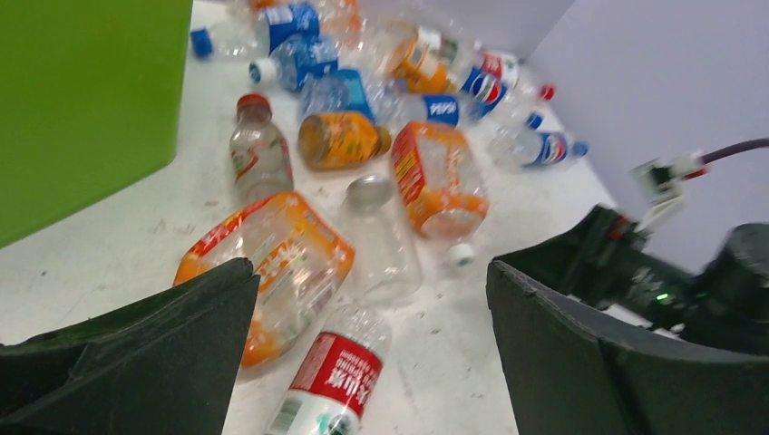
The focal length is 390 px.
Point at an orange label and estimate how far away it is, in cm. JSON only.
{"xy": [417, 67], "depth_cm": 60.3}
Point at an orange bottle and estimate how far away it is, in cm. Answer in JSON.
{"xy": [343, 140], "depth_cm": 45.8}
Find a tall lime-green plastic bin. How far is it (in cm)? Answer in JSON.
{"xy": [94, 52], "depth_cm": 24.8}
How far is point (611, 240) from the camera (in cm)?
33.9
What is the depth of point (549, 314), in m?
0.09
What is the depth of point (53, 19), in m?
0.21
